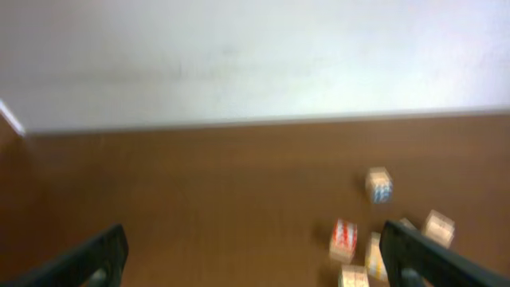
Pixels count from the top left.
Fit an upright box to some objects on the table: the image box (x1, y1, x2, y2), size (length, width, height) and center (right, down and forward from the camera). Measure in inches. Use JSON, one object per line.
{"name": "red and white box", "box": [330, 219, 357, 264], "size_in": [2.5, 1.4, 1.2], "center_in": [5.2, 5.3, 15.0]}
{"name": "beige block", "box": [365, 167, 393, 203], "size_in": [3.2, 1.8, 1.3], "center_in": [8.7, 2.4, 18.1]}

